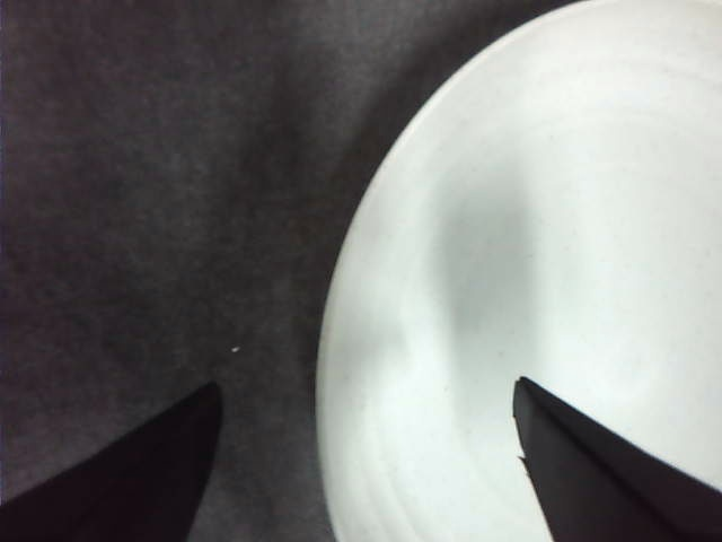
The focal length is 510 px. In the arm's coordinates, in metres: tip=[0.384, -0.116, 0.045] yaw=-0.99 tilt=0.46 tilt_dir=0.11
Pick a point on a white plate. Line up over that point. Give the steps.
White plate: pixel (530, 282)
Going straight down, the gripper lands at: (368, 391)
Gap right in the picture ~ 0.051 m
Gap up in the picture ~ 0.027 m
Picture right, in the arm's axes = (cos(yaw), sin(yaw)) = (cos(-0.99), sin(-0.99)) = (0.549, -0.836)
Picture up, in the arm's axes = (-sin(yaw), cos(yaw)) = (0.836, 0.549)
Move = gap right * picture right + gap up * picture up = 0.051 * (0.549, -0.836) + 0.027 * (0.836, 0.549) = (0.051, -0.028) m
New position = tip + move = (0.384, -0.116) + (0.051, -0.028) = (0.435, -0.144) m
Distance to move = sqrt(0.051**2 + (-0.028)**2) = 0.058 m
Lined up to begin with (within 0.02 m)? 0.058 >= 0.02, so no
